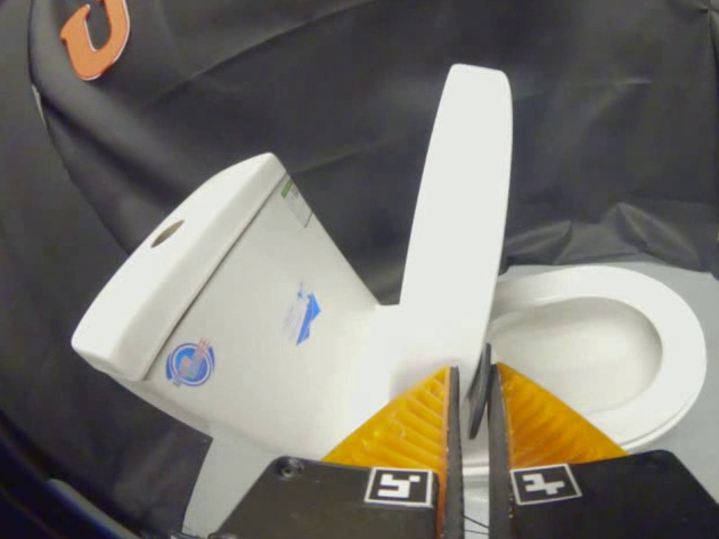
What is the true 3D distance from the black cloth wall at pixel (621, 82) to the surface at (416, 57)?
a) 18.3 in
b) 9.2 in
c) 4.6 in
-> a) 18.3 in
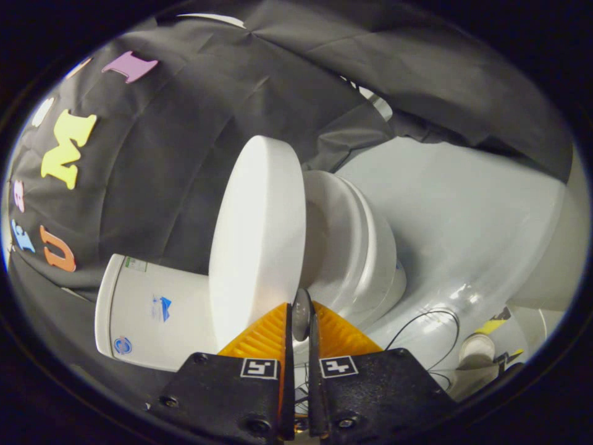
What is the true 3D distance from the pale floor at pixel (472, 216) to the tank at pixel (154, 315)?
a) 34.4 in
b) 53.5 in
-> a) 34.4 in
